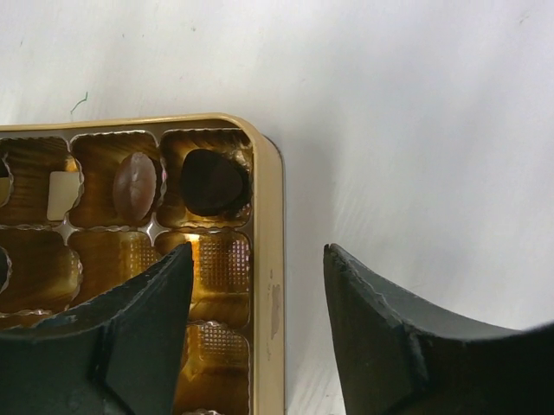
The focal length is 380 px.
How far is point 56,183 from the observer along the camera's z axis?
0.652 ft

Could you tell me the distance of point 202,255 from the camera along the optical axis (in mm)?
205

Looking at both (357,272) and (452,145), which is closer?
(357,272)

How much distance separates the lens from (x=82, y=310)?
3.15 inches

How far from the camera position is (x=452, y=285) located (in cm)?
18.8

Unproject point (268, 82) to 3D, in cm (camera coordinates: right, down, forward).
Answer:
(-0.5, -6.7, 20.1)

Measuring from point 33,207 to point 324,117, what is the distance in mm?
160

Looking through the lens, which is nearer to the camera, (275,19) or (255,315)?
(255,315)

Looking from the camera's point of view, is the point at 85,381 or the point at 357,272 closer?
the point at 85,381

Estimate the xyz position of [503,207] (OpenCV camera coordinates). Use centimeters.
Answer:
(10.8, 0.0, 18.3)

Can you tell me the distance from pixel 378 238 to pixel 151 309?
5.25 inches

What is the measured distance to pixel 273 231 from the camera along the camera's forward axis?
0.582 feet

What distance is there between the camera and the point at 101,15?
218mm

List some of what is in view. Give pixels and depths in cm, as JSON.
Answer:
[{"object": "tin", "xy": [268, 215], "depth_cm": 16.5}]

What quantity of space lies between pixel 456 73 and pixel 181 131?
0.134m

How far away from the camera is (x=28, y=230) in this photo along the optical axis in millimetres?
180

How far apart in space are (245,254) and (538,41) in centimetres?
17.4

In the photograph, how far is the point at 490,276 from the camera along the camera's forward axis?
0.185 meters
